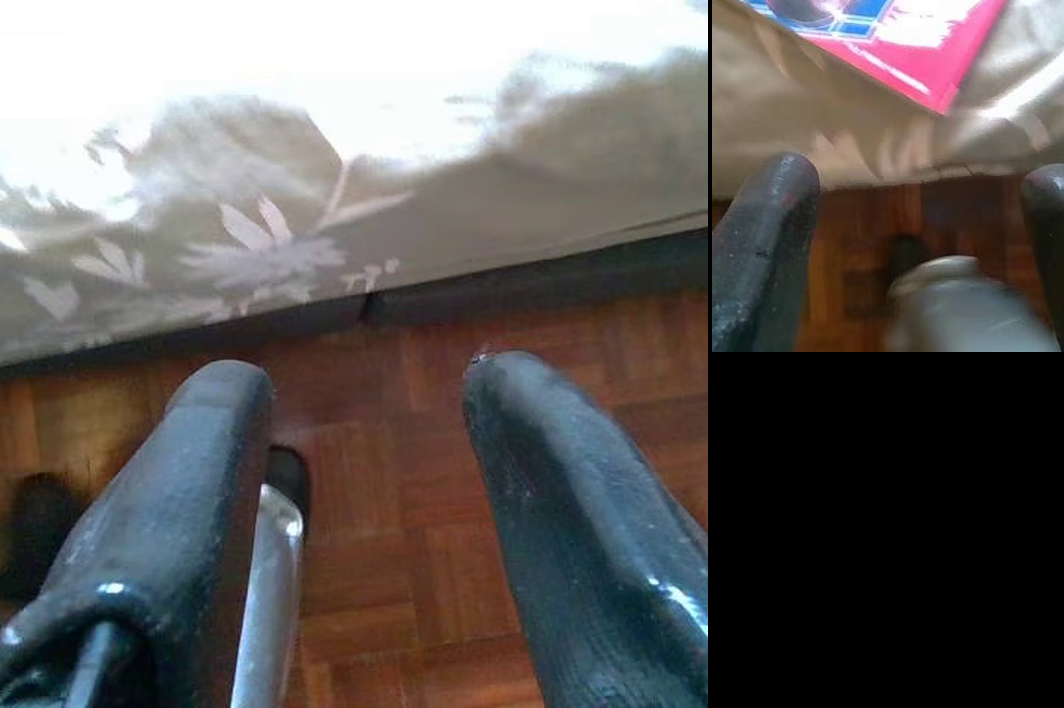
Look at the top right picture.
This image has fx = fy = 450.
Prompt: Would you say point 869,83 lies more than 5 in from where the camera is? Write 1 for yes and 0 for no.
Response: 1

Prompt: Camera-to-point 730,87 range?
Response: That's 10.2 in.

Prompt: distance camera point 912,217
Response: 27.9 in or so.

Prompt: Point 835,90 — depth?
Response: About 10.1 in from the camera.

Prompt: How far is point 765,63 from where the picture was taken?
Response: 9.9 in, roughly.

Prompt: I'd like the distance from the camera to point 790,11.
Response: The camera is 9.4 in from point 790,11.

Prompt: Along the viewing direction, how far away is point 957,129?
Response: About 10.5 in from the camera.

